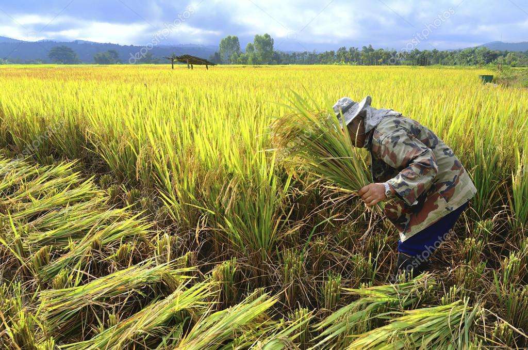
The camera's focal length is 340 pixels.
### How far does the harvested rice bundle at <102, 292> lie from the point of view of this shot (m)? Roughly is fine.
1.6

